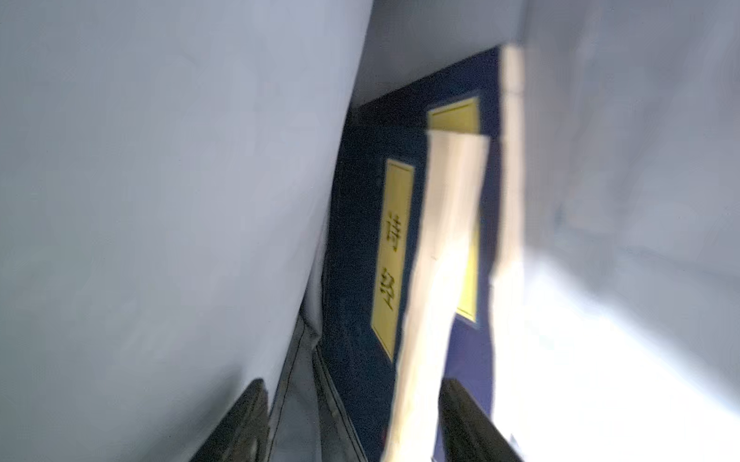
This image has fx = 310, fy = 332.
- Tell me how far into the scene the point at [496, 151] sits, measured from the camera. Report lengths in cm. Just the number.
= 11.5
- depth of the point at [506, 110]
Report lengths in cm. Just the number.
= 11.1
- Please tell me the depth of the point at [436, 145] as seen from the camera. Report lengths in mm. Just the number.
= 124
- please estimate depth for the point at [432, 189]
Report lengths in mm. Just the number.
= 128
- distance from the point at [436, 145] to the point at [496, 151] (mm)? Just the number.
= 22
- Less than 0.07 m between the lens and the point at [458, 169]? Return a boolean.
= False
